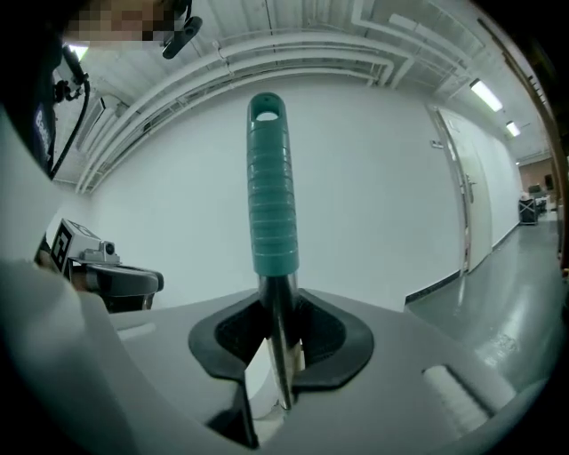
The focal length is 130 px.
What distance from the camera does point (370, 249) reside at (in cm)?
87.8

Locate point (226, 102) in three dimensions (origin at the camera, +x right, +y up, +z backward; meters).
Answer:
(-0.593, 1.196, -1.025)

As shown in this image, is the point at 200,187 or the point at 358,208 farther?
the point at 200,187

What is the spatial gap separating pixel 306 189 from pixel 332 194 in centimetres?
19.3

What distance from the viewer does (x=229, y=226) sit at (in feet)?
3.26

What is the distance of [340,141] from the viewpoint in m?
0.91

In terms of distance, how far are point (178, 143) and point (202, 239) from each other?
1064 mm

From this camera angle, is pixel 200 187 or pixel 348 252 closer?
pixel 348 252

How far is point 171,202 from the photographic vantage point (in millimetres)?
1066

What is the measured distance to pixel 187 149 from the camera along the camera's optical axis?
1.06 metres

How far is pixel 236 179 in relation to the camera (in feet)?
3.26

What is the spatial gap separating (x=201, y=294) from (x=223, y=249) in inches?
20.48

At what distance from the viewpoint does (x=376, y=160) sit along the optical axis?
2.897 feet

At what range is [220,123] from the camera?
1.02 meters

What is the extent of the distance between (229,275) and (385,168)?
1.50 m

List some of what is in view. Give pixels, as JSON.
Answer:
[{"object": "ribbed teal grip", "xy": [269, 200]}, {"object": "metal pole", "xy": [280, 355]}]

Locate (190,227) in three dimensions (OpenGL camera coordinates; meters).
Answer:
(-0.827, -0.051, -1.035)
